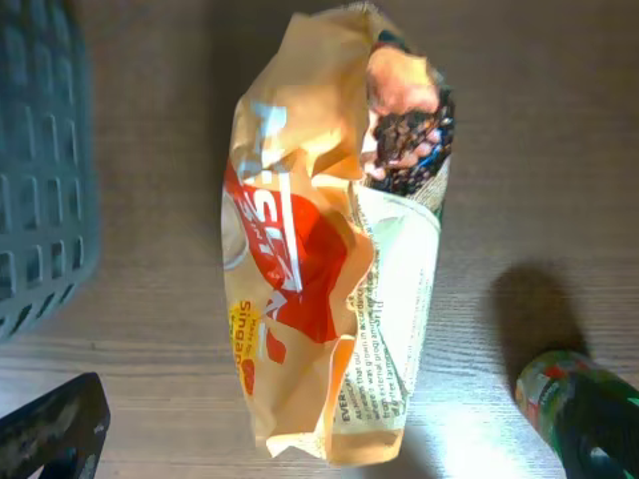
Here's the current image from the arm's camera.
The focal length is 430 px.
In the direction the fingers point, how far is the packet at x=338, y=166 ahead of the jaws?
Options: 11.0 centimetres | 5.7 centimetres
11.0 centimetres
